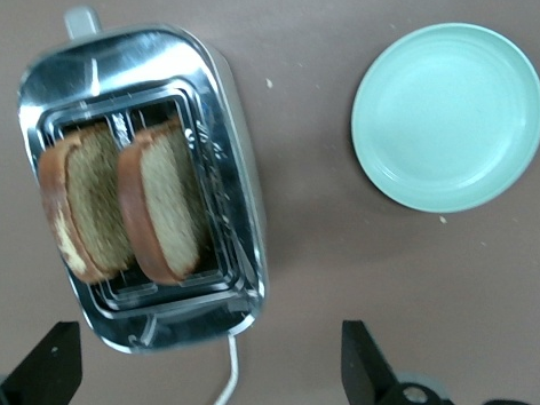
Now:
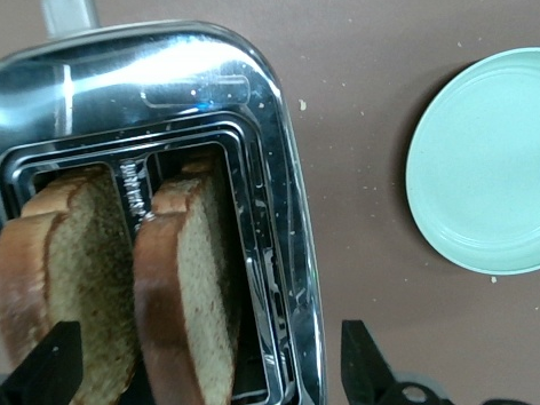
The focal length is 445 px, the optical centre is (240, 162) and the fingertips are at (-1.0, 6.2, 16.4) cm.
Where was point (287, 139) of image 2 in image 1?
[216, 94]
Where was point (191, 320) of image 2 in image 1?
[152, 203]
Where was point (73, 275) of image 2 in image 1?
[85, 182]
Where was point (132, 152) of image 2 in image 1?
[120, 109]
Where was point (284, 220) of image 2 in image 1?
[219, 147]
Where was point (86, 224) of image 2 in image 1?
[94, 156]
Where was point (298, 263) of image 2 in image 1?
[230, 176]
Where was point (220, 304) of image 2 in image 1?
[185, 209]
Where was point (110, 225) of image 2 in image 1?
[112, 162]
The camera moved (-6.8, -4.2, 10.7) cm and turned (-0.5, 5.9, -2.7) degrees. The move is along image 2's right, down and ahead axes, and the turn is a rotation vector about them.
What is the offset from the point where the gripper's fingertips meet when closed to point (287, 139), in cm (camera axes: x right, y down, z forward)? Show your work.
Same point in image 1: (216, 94)
Lens distortion: small
Corrected for the turn = (216, 94) rotated by (0.5, -5.9, 2.7) degrees = (173, 87)
Parallax in x = 173 - 287 = -114 px
Pixels from centre = 173 - 240 = -67 px
Depth = (focal length × move right - pixels from centre × move ahead) / parallax = (445 × (-6.8) - (-67) × 10.7) / (-114) = (-3026 - (-716.9)) / (-114) = -2309.1 / (-114) = 20.3 cm
Right of the camera = (x - centre x) × depth / focal length = (287 - 240) × 20.3 / 445 = 2.1 cm
Down from the camera = (y - centre y) × depth / focal length = (139 - 162) × 20.3 / 445 = -1.0 cm
Offset = (right, down, depth) - fingertips = (2.1, -1.0, 20.3) - (-1.0, 6.2, 16.4) = (3.1, -7.2, 3.9) cm
Between the fingers? no
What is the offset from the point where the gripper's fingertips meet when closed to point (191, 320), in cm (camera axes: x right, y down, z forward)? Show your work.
Same point in image 1: (152, 203)
Lens distortion: small
Corrected for the turn = (152, 203) rotated by (0.5, -5.9, 2.7) degrees = (102, 195)
Parallax in y = 195 - 320 = -125 px
Pixels from centre = 195 - 162 = 33 px
Depth = (focal length × move down - pixels from centre × move ahead) / parallax = (445 × (-4.2) - 33 × 10.7) / (-125) = (-1869 - 353.1) / (-125) = -2222.1 / (-125) = 17.8 cm
Right of the camera = (x - centre x) × depth / focal length = (191 - 240) × 17.8 / 445 = -2.0 cm
Down from the camera = (y - centre y) × depth / focal length = (320 - 162) × 17.8 / 445 = 6.3 cm
Offset = (right, down, depth) - fingertips = (-2.0, 6.3, 17.8) - (-1.0, 6.2, 16.4) = (-1.0, 0.1, 1.4) cm
Between the fingers? maybe
